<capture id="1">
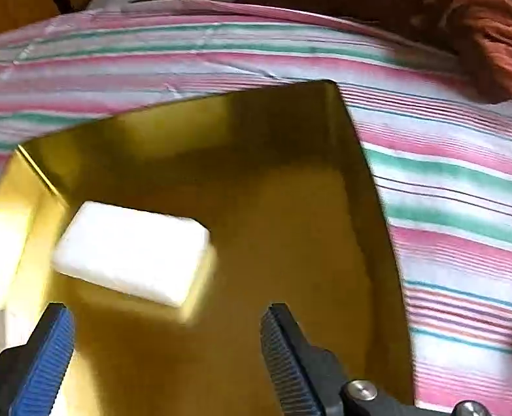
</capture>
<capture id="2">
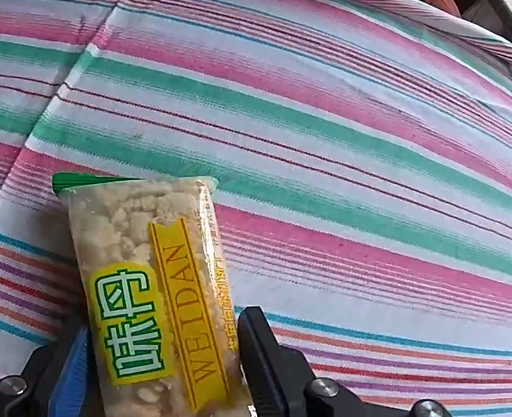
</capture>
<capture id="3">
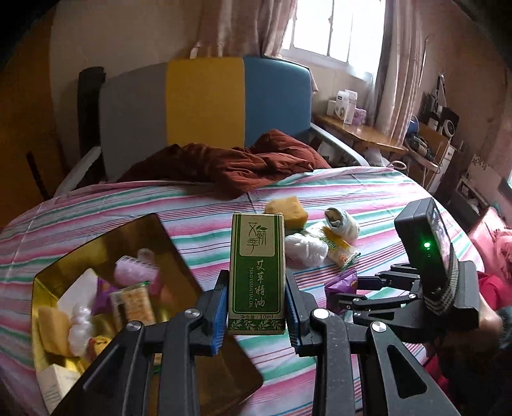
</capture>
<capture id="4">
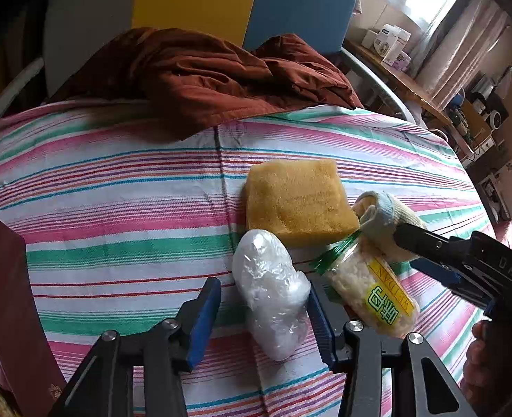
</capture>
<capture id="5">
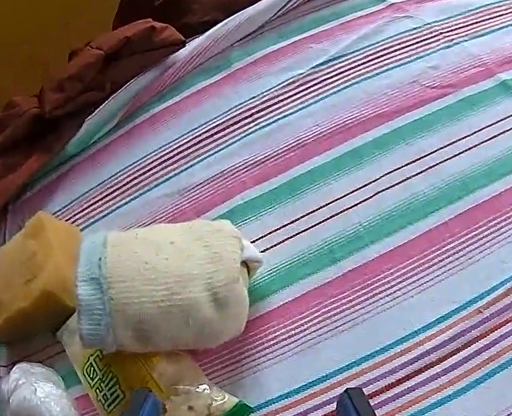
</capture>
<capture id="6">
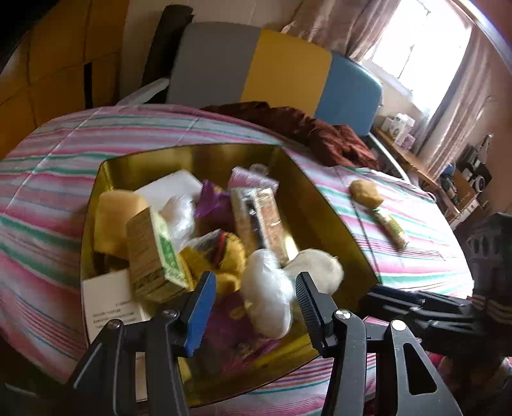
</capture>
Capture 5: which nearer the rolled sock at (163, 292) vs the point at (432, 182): The rolled sock at (163, 292).
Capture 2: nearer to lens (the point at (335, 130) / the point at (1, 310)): The point at (1, 310).
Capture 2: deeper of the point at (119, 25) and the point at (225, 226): The point at (119, 25).
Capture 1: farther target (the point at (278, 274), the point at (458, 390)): The point at (278, 274).
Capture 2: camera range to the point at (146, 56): 17.5 centimeters.
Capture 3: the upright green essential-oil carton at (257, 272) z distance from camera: 10.2 centimeters.
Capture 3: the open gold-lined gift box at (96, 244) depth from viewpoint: 23.6 centimeters.
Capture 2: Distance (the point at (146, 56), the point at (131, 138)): 5.4 centimeters.
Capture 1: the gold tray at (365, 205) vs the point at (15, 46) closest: The gold tray at (365, 205).
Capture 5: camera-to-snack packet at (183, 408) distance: 14.7 centimeters.
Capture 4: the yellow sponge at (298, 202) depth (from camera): 13.2 centimeters.
